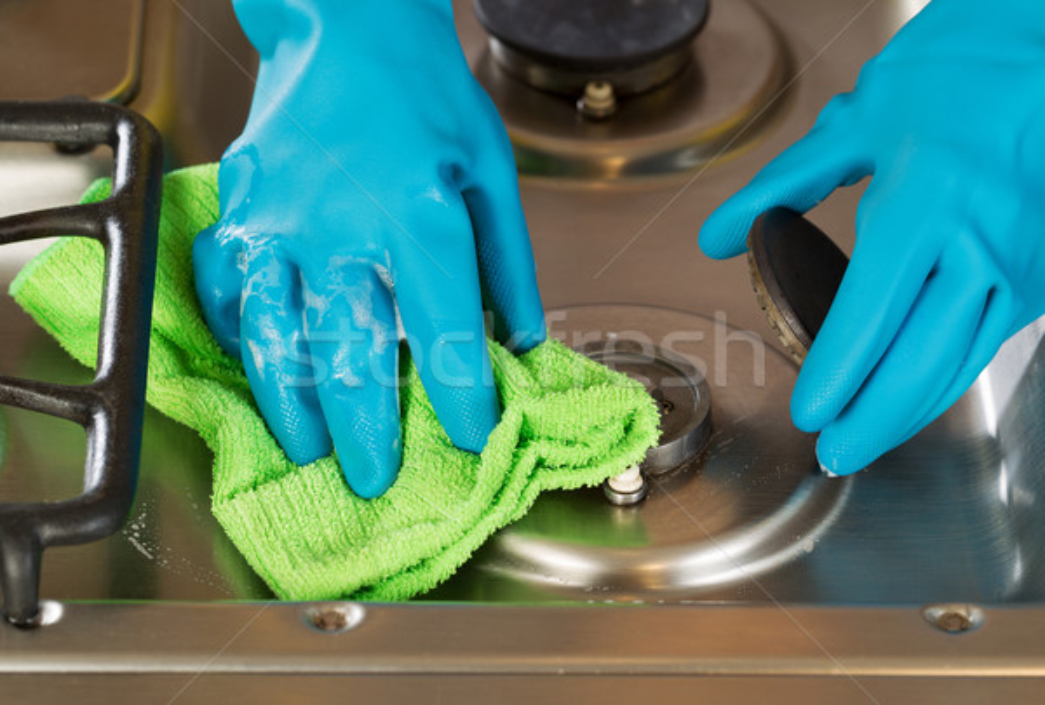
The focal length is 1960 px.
Tell me if the black burner cap located at x=795, y=275 is farther away than the screw on stovetop located at x=333, y=617.
yes
Give me the depth of the surface at x=613, y=446. I need it in cm. No need to be exact.
73 cm, roughly.
Estimate the real-world distance between the screw on stovetop located at x=333, y=617 and the black burner cap located at x=795, y=275. I need it in cm. No need to be exact.
About 22 cm.
I need to know: is the green microfiber cloth located at x=319, y=500 over 100 cm from the camera?
no
